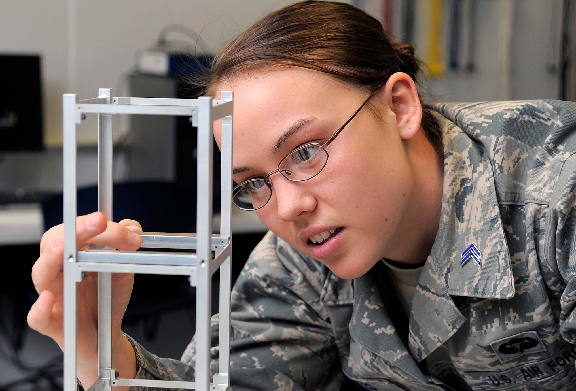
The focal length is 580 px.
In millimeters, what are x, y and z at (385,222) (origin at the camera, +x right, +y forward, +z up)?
(152, 909, -43)

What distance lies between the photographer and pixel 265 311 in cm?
112

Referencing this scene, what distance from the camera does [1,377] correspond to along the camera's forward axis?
2.57m

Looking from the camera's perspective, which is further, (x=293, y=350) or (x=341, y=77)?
(x=293, y=350)

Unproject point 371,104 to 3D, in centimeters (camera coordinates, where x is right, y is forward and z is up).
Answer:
(13, 92, 14)

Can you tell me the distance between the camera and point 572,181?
0.86 m

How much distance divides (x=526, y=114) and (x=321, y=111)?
1.19 ft

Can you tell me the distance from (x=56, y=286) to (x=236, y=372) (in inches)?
16.4

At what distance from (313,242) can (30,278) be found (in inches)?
99.1

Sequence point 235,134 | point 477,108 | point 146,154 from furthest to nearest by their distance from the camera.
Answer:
point 146,154
point 477,108
point 235,134

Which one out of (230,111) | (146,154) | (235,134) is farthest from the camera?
(146,154)

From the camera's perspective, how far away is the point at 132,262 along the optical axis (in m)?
0.62

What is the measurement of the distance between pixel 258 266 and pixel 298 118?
0.42 metres

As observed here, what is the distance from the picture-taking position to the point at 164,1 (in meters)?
3.02

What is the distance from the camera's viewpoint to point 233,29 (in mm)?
2863

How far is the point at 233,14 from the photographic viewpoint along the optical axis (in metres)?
3.15

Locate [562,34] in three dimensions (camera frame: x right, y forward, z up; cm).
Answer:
(167, 356, 98)

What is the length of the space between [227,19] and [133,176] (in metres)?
0.97

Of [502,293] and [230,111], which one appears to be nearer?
[230,111]

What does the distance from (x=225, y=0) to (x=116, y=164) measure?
3.46 feet

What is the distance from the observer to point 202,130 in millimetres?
612

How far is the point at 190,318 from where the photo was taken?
3.20 m

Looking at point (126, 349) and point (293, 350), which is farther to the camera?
point (293, 350)
